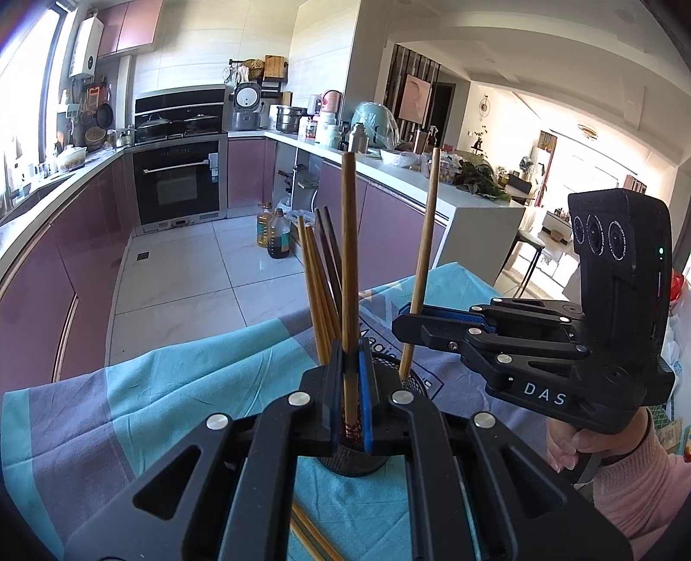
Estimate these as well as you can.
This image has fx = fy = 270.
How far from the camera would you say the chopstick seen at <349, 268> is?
Approx. 0.12 m.
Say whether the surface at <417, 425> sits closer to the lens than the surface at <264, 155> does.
Yep.
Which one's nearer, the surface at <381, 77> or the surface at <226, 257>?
The surface at <226, 257>.
